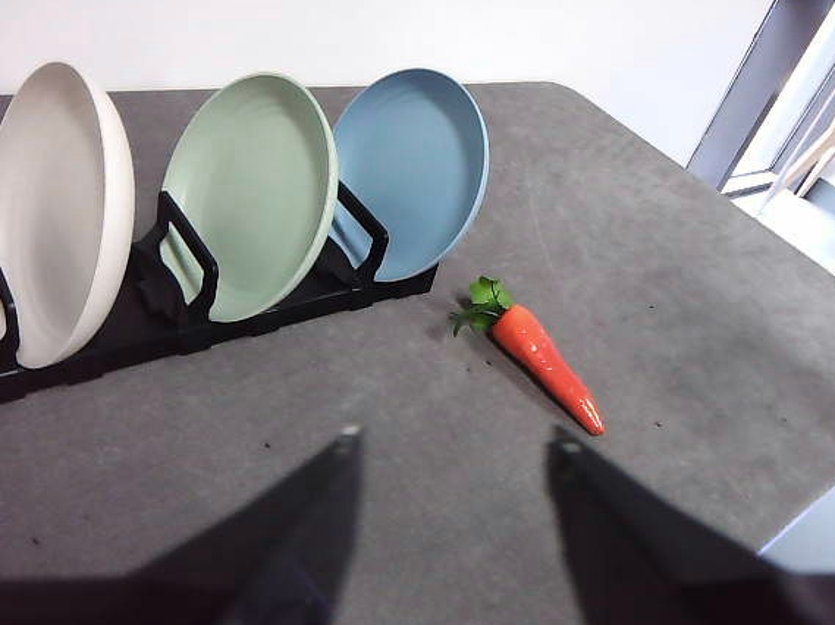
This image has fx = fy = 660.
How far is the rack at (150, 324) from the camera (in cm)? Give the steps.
Real span ~ 12.7 cm
Edges: (169, 194), (209, 346)
Span in pixels = sqrt((209 - 169)**2 + (346 - 194)**2) = 157 px
Depth = focal length * real span / span in pixels = 660 * 12.7 / 157 = 53.4 cm
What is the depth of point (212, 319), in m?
0.52
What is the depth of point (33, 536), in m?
0.39
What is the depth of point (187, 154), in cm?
56.1
